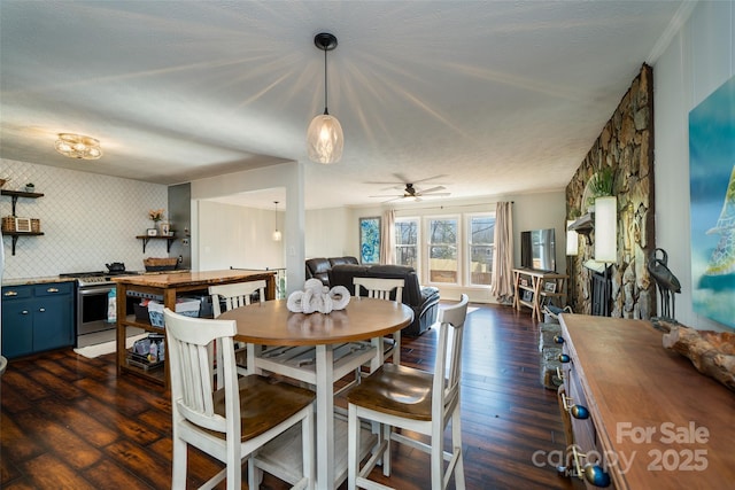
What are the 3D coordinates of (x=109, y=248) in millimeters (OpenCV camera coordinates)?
(-3997, 53, 4695)

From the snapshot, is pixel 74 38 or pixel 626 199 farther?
pixel 626 199

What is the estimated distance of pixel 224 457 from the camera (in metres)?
1.17

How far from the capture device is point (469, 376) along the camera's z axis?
296 centimetres

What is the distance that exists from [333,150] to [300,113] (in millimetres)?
951

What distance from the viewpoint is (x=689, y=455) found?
1.84 feet

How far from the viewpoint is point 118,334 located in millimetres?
2986

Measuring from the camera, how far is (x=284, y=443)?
168 cm

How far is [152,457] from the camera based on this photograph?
184 centimetres

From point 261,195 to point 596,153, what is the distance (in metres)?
5.57

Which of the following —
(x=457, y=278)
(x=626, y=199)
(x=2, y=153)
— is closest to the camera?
(x=626, y=199)

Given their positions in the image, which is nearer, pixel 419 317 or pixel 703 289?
pixel 703 289

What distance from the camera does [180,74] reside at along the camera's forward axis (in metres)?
2.02

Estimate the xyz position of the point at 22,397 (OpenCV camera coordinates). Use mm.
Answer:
(-2895, 1281, 2541)

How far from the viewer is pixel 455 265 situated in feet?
23.9

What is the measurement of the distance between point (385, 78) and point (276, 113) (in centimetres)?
104

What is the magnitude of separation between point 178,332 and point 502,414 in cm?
228

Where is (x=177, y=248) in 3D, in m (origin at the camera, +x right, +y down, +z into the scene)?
(-3.36, 0.06, 5.35)

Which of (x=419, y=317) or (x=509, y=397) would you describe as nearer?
(x=509, y=397)

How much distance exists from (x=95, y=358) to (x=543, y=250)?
22.3ft

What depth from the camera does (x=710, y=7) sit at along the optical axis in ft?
4.32

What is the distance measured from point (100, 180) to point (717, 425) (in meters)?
6.37

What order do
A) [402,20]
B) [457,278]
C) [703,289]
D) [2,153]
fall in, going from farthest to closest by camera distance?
[457,278] → [2,153] → [402,20] → [703,289]
